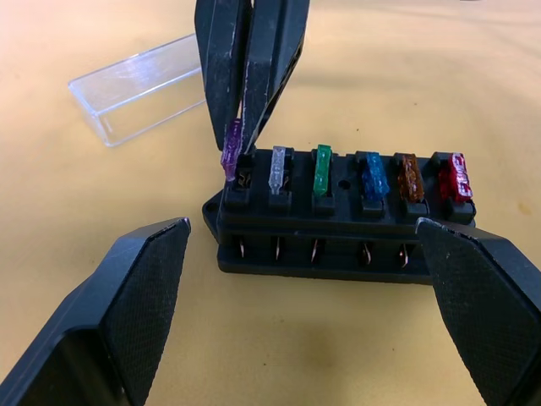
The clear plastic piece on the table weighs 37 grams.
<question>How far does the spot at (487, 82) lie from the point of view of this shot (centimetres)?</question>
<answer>21.8 centimeters</answer>
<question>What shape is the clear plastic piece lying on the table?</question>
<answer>It is a rectangular, box-like shape.</answer>
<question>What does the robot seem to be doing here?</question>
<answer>It seems to be putting a purple fuse into a fuse box or pulling it out.</answer>
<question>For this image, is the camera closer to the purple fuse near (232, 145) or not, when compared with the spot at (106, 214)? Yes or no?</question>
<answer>yes</answer>
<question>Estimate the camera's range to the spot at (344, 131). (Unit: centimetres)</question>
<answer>18.8 centimeters</answer>
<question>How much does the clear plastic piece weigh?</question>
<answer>The clear plastic piece weighs 37 grams.</answer>
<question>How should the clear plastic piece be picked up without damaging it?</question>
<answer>Grip it gently by its edges, since thin clear plastic can scratch or crack if squeezed hard.</answer>
